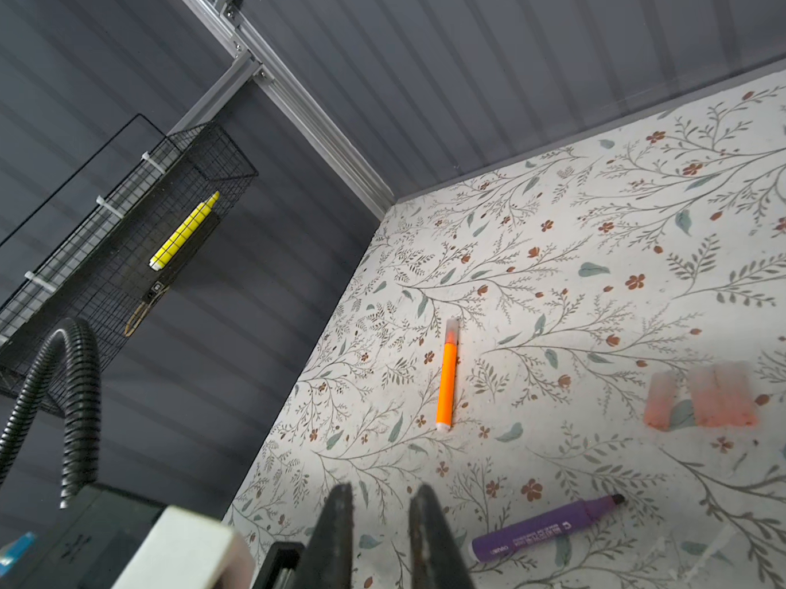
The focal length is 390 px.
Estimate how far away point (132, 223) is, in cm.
57.4
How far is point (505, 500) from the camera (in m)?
0.32
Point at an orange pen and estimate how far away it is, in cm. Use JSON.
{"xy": [444, 412], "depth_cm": 40.7}
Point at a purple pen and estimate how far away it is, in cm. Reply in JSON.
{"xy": [578, 514], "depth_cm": 27.3}
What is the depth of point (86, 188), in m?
0.55
